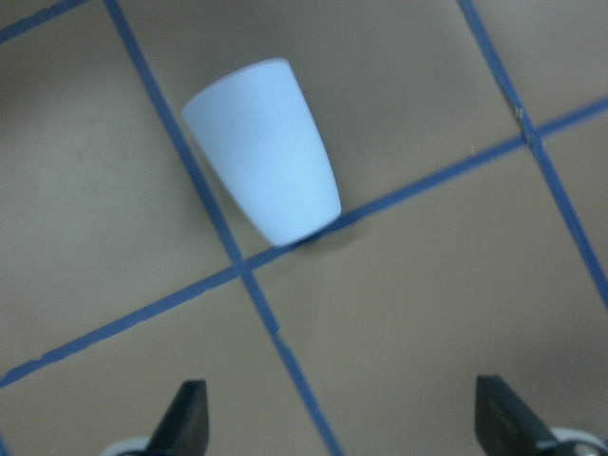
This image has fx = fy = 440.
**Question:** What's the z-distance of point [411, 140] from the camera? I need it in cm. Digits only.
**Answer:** 33.2

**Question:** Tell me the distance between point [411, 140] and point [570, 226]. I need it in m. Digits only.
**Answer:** 0.136

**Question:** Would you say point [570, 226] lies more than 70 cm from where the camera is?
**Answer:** No

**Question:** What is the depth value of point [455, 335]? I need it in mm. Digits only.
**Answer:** 335

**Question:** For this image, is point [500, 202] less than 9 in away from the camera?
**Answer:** No

